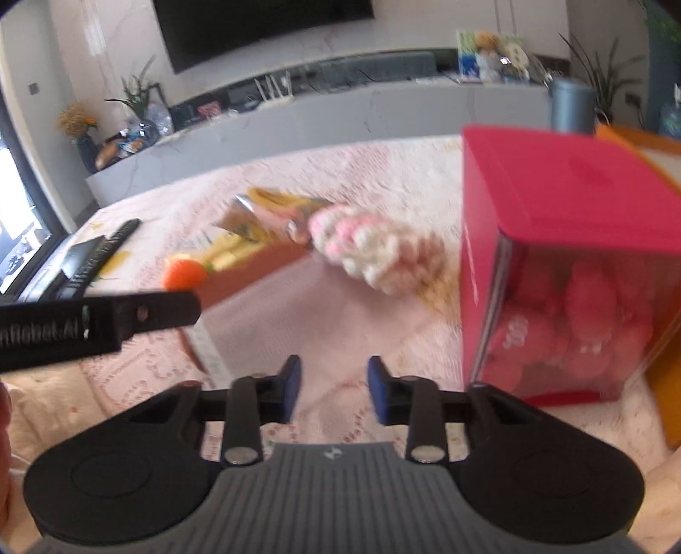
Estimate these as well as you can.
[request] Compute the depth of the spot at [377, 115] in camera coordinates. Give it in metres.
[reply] Around 1.435 m.
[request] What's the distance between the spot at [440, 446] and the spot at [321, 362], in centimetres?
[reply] Around 14.3 cm.
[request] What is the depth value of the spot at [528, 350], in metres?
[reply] Around 0.124 m.
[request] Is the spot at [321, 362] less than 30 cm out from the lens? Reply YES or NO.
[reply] YES.
